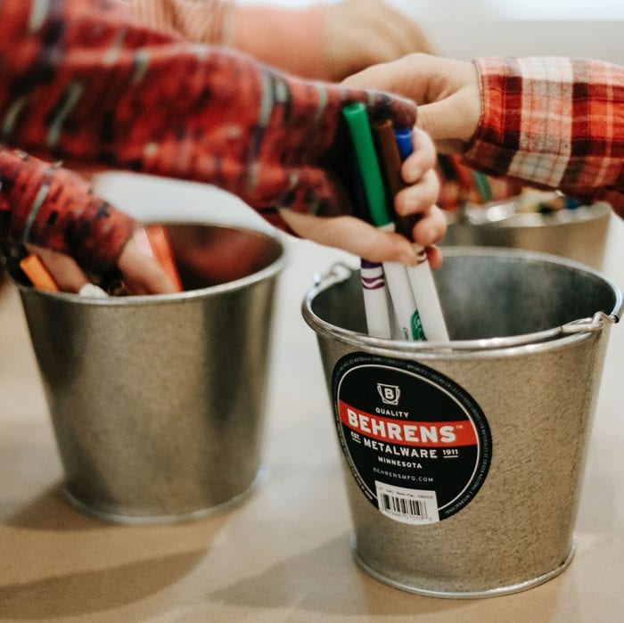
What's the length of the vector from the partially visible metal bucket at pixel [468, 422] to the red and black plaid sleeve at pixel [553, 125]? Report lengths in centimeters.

Around 18.7 centimeters.

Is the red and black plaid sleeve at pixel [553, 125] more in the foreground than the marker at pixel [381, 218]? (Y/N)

N.

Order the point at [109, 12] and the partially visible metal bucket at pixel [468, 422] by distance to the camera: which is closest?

The point at [109, 12].

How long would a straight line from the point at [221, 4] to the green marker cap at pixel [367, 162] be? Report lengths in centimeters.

Around 12.6 centimeters.

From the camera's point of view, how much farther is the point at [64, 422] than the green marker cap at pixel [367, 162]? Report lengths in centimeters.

Around 19.5 centimeters.

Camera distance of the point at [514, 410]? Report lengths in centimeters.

Around 61.0 centimeters.

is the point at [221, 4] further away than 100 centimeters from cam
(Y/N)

N.

